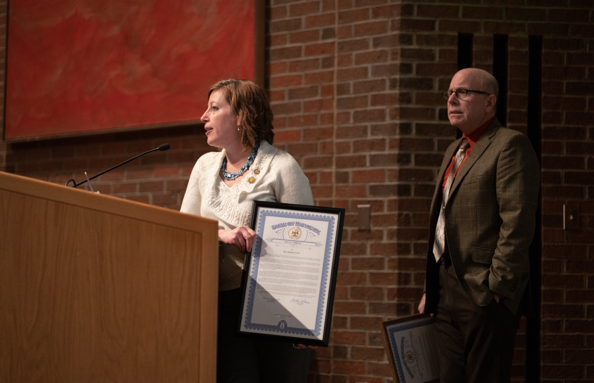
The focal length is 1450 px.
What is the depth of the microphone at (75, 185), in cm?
504.1
